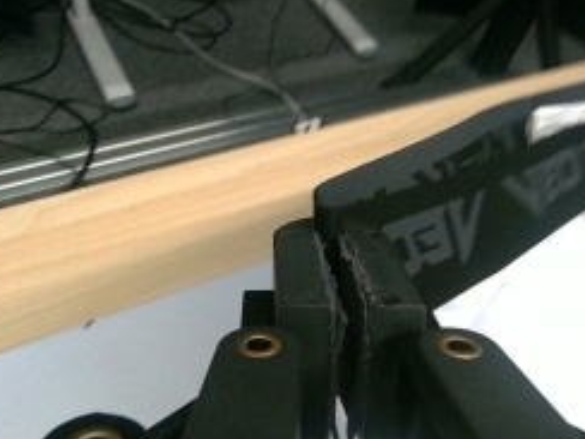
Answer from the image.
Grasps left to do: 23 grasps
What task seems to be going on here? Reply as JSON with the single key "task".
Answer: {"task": "gripping a black strap with the gripper's jaws"}
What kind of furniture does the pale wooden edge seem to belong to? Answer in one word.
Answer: Table
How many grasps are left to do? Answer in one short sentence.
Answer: There are 23 grasps left to do.
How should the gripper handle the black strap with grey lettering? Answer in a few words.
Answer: Pinch it firmly and move slowly.
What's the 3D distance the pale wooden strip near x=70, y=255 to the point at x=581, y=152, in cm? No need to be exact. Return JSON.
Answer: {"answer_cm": 25}
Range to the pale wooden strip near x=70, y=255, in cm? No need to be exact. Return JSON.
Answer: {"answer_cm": 29}
